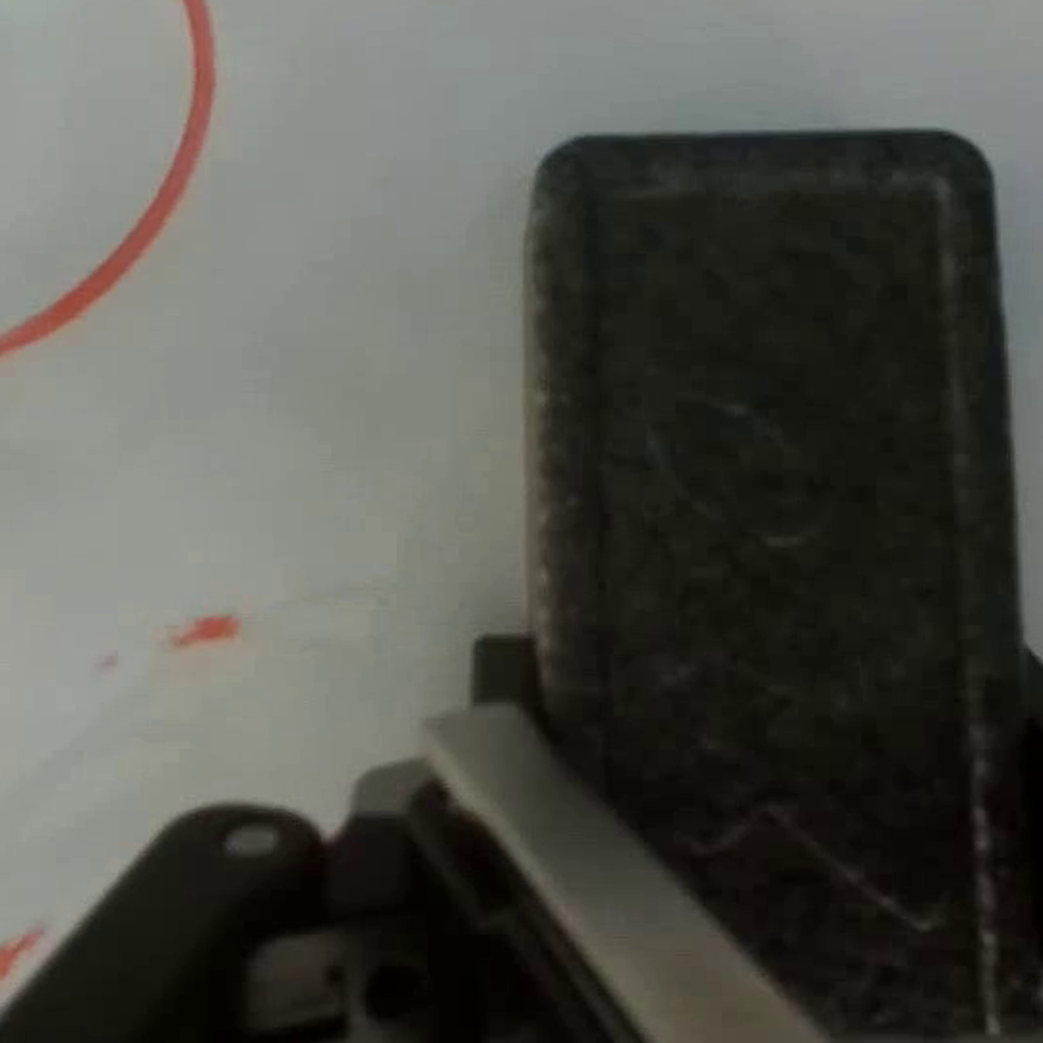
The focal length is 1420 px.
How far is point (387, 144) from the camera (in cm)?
18.1
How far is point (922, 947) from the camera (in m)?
0.14
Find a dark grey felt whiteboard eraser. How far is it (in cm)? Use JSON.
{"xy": [776, 606], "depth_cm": 13.8}
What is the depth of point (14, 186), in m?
0.18
